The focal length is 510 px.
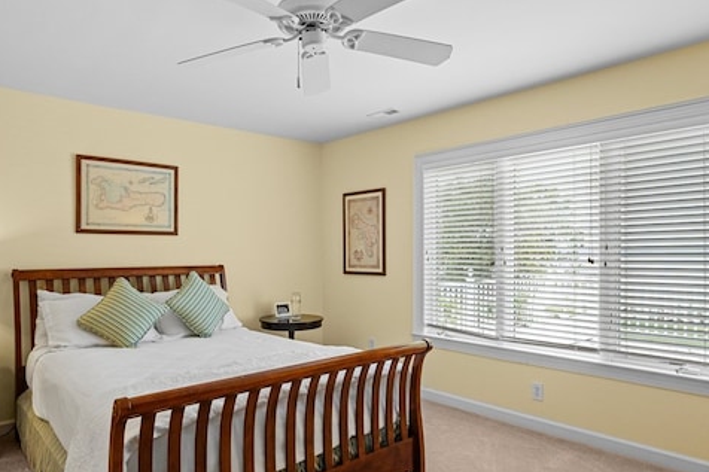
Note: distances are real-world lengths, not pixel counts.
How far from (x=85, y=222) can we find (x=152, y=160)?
30.4 inches

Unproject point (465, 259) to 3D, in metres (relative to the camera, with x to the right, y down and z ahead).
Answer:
(0.92, 0.20, 4.28)

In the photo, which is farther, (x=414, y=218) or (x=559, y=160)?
(x=414, y=218)

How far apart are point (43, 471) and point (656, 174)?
3911 mm

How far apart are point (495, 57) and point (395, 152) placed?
5.60 feet

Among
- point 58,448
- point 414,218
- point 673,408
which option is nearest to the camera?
point 58,448

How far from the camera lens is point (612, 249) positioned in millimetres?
3390

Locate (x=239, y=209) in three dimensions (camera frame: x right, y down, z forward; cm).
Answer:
(-113, -26, 493)

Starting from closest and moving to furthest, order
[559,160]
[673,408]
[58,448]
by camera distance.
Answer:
[58,448] → [673,408] → [559,160]

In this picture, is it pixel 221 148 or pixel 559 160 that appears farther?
pixel 221 148

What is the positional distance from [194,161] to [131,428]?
10.4ft

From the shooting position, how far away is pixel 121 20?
2592 mm

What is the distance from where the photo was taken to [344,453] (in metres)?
2.53

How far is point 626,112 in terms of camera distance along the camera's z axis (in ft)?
11.0

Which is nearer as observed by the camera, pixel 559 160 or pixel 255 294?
pixel 559 160

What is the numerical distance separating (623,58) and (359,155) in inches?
98.5

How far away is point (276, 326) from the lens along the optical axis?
15.0ft

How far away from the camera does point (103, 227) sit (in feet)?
13.4

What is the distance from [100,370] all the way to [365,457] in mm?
1491

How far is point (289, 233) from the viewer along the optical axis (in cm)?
532

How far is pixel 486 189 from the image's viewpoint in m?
4.14

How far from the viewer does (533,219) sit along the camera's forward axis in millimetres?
3829

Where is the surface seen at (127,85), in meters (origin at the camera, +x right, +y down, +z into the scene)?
(-1.62, -1.07, 3.58)
